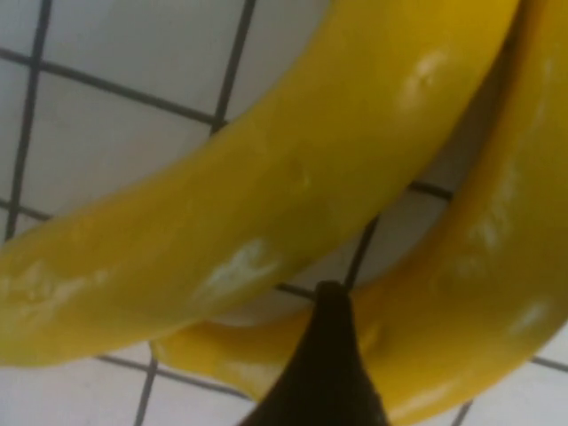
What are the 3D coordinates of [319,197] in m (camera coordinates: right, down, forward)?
(0.009, -0.005, 0.113)

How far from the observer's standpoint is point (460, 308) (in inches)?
4.62

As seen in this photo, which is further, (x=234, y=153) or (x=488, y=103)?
(x=488, y=103)

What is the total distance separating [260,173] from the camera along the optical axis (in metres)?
0.113

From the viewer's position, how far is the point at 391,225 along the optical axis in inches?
5.93

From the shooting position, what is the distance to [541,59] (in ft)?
0.363

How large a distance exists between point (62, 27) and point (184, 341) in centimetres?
8.5

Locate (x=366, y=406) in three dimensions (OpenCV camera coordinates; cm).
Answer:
(1.2, 2.4, 6.9)

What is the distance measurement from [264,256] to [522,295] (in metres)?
0.055

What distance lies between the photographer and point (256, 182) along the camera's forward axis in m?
0.113

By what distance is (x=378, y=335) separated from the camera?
12.3 cm

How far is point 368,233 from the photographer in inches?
5.98

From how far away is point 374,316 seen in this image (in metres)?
0.125

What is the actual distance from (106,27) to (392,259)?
0.098 meters

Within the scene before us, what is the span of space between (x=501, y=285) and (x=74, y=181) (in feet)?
0.362

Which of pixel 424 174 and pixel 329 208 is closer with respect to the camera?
pixel 329 208

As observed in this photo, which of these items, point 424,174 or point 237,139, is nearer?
point 237,139

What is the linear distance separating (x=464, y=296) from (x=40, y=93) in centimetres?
11.5

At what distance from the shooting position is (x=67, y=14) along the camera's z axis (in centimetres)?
13.2

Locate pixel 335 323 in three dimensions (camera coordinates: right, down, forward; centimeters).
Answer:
(1.0, 1.8, 9.4)
